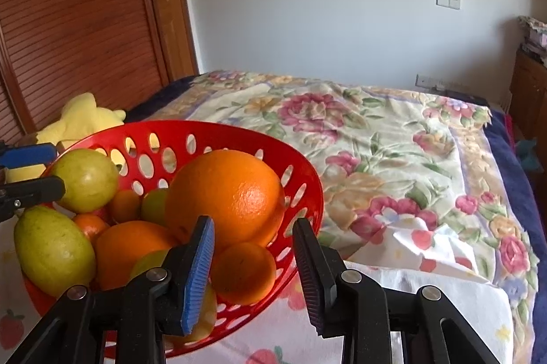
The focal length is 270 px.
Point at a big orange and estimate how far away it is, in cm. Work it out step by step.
Position in the image: (229, 186)
Endpoints: (168, 189), (283, 212)
Size in the image = sqrt((283 - 168)^2 + (212 - 189)^2) = 117 px
Physical size: about 7.8 cm
Distance = focal length * physical size / size in the image = 270 * 7.8 / 117 = 18.0 cm
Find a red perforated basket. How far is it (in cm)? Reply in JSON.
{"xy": [143, 144], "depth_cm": 27.4}
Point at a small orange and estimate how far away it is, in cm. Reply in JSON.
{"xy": [243, 270], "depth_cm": 13.4}
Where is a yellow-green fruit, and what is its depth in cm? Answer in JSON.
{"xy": [88, 174], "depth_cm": 19.5}
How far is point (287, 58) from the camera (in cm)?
196.9
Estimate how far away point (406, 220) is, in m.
0.437
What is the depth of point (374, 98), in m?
1.020
